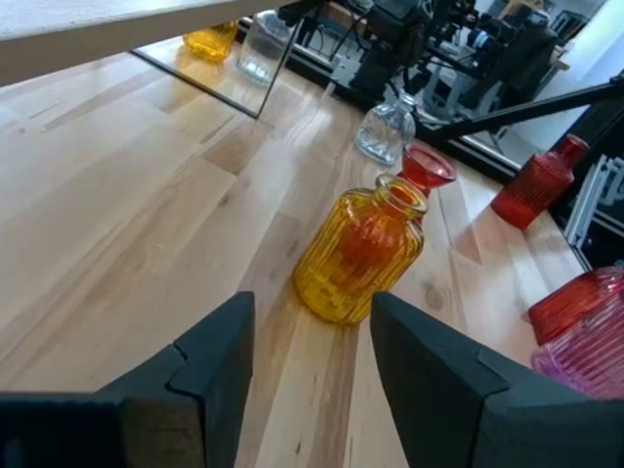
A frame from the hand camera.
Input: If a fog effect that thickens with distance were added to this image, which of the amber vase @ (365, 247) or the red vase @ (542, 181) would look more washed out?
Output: The red vase.
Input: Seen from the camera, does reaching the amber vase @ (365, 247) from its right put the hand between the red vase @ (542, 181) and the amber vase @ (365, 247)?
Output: Yes.
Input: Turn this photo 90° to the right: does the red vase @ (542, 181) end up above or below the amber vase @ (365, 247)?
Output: Below.
